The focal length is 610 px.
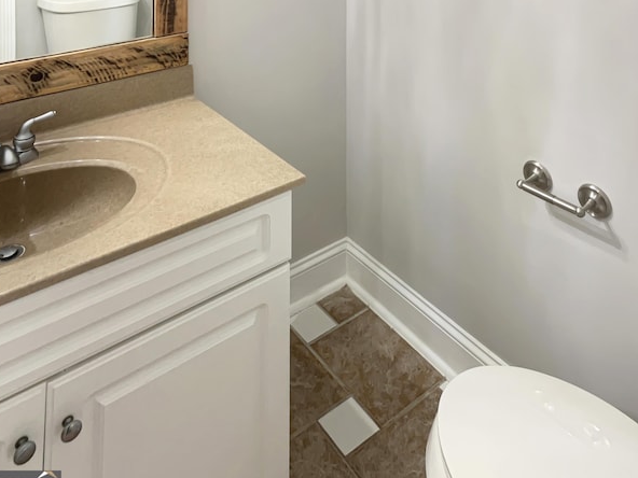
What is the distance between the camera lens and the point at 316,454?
154 centimetres

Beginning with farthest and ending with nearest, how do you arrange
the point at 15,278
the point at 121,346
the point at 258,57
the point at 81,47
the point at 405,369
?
the point at 405,369
the point at 258,57
the point at 81,47
the point at 121,346
the point at 15,278

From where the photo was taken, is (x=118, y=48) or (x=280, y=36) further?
(x=280, y=36)

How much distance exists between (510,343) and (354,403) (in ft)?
1.47

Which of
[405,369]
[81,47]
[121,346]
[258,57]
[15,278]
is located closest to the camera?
[15,278]

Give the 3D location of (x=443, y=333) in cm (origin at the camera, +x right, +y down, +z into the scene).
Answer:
(35, 27, 171)

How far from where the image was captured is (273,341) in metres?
1.16

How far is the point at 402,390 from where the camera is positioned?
170 cm

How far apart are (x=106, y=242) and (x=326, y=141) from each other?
39.0 inches

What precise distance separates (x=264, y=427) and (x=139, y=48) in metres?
0.81

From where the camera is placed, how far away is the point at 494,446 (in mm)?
987

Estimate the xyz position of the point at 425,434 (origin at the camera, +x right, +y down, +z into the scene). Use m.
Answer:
(0.28, 0.51, 1.58)

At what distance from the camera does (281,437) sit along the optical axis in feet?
4.22

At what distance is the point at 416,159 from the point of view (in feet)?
5.18

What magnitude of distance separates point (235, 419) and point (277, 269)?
31cm

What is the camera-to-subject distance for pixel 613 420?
1.05 meters

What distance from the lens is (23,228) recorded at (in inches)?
42.2

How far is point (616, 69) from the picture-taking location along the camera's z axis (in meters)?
1.04

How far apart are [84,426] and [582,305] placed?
976 mm

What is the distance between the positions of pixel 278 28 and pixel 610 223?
880mm

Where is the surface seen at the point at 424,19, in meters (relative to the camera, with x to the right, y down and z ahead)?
(0.24, -0.50, 1.39)

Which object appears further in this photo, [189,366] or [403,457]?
[403,457]

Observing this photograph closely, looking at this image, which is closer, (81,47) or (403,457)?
(81,47)
